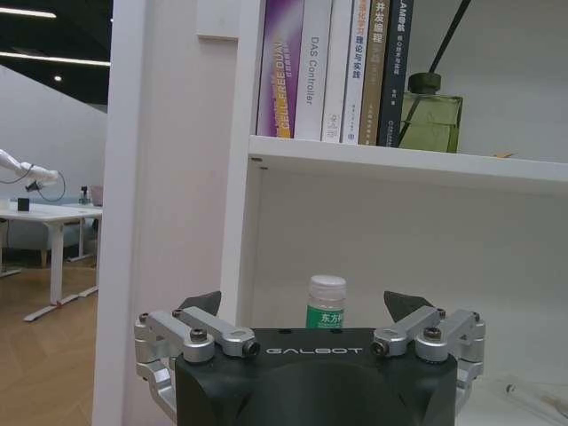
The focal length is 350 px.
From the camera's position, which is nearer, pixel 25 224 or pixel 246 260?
pixel 246 260

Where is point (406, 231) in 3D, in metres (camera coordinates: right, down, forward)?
(0.204, 0.023, 0.583)

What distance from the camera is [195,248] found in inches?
23.44

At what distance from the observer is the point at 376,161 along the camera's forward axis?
0.337 meters

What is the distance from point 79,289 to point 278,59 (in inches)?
133.03

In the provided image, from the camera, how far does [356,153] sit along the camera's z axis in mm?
336

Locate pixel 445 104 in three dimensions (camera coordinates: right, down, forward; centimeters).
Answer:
(20.7, -14.5, 44.6)

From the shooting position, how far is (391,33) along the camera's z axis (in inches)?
15.01

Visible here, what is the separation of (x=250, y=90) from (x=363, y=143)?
13.8 cm

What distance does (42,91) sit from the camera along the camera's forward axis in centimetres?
405.6

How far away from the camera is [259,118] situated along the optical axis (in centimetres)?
39.5

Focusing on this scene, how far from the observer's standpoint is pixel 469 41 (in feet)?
1.853

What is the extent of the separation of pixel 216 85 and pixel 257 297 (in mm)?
358

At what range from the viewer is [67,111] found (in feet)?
14.624

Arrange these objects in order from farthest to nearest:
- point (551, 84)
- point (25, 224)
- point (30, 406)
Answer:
point (25, 224)
point (30, 406)
point (551, 84)

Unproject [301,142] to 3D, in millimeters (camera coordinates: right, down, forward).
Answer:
(16, -72, 336)

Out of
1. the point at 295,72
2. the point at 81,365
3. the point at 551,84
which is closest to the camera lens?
the point at 295,72

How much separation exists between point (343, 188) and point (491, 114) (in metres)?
0.272

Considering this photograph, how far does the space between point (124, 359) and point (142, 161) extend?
340mm

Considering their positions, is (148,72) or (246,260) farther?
(148,72)

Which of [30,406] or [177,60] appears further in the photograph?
[30,406]

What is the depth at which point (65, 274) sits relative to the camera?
11.495ft

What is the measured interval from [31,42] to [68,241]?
3507mm
